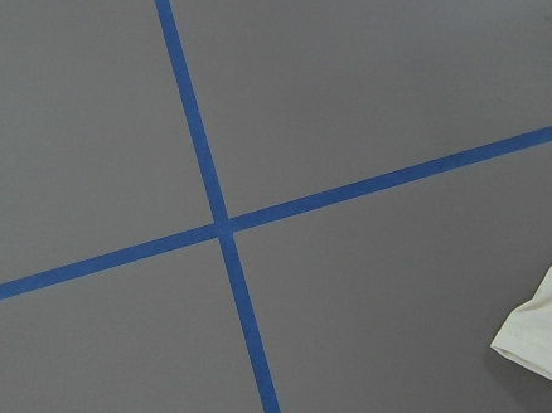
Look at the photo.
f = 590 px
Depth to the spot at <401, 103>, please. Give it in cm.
Approximately 40.0cm.
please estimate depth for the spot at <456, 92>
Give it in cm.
Roughly 39.9cm.
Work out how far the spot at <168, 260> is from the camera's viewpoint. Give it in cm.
I'd say 38.9cm.
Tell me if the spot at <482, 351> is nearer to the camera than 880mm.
Yes.
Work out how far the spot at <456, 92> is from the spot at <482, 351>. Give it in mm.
approx 174mm
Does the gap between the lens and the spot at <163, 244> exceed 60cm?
No.
